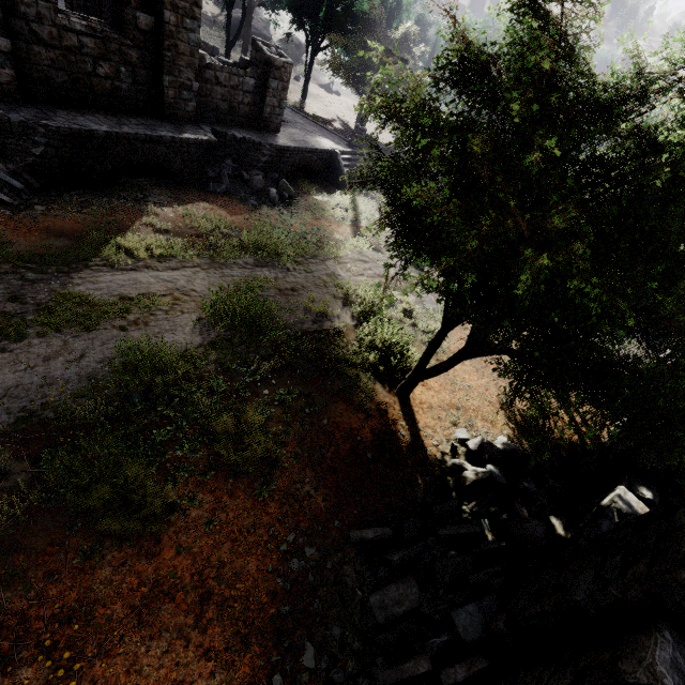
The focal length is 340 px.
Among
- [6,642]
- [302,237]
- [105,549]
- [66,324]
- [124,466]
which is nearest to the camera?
[6,642]

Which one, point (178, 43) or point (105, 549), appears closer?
point (105, 549)

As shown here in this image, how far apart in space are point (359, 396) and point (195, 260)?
5.74 meters

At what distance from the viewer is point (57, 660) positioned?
344 cm

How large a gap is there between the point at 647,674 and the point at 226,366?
6752mm

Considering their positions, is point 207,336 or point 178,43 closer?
point 207,336

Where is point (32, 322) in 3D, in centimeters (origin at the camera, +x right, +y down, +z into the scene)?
(-551, -35, 609)

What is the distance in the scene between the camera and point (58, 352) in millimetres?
5797

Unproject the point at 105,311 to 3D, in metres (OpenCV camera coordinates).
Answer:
(-4.74, -0.61, 6.84)

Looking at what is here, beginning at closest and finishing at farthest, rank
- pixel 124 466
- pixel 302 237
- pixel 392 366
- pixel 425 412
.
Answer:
pixel 124 466 < pixel 425 412 < pixel 392 366 < pixel 302 237

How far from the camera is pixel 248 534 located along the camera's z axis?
4.92 meters

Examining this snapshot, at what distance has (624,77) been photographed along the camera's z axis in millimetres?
3701

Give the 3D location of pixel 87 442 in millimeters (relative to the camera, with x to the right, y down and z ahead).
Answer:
(-3654, 1432, 4902)

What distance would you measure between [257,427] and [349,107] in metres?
44.7

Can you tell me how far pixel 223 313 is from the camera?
782cm

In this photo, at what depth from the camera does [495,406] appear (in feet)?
31.1

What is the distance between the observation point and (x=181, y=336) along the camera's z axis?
23.0ft

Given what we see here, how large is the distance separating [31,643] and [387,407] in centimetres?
632

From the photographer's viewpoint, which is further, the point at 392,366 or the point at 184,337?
the point at 392,366

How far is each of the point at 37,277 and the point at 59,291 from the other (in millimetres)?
623

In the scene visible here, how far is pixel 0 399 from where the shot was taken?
4.95 metres

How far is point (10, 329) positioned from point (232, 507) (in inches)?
190

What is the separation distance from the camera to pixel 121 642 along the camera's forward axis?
3693mm
